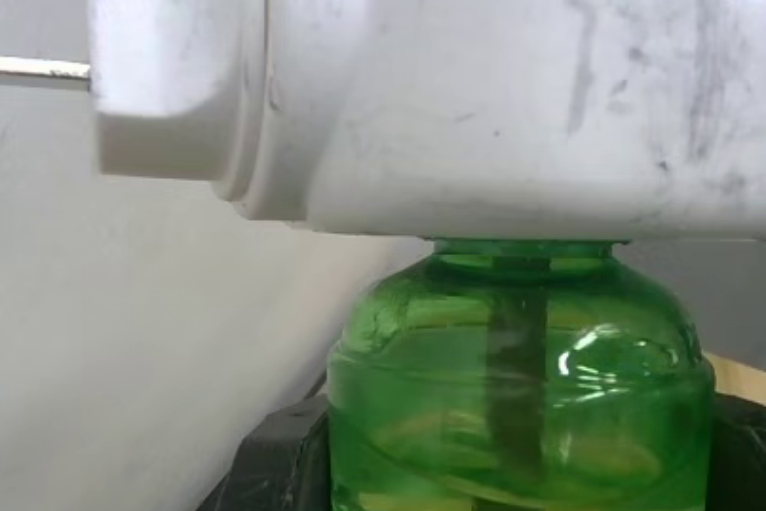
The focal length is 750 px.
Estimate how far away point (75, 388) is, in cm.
24.4
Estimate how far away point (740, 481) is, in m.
0.073
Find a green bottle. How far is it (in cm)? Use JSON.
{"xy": [519, 386], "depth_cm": 7.0}
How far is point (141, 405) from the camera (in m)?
0.285
